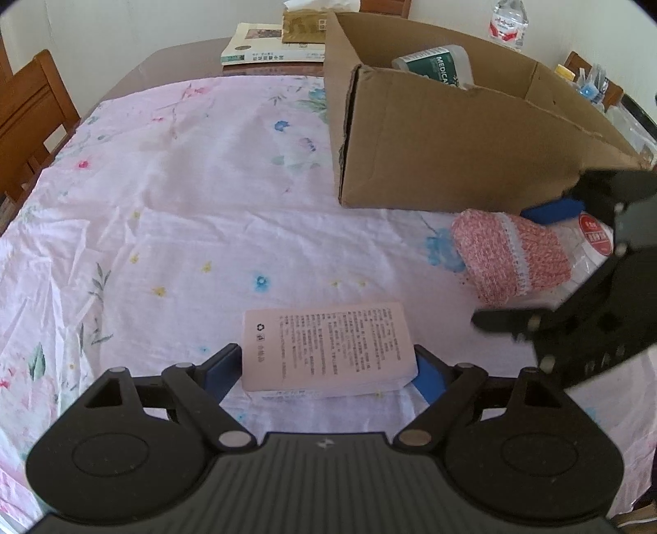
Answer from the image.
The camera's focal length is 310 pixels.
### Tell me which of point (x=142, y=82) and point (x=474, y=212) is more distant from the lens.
point (x=142, y=82)

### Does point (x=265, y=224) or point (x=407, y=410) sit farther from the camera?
point (x=265, y=224)

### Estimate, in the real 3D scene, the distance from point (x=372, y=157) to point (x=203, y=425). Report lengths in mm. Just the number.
168

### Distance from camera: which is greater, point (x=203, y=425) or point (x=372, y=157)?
point (x=372, y=157)

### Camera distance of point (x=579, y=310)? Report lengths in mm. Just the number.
99

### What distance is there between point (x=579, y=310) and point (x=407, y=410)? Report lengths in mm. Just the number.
100

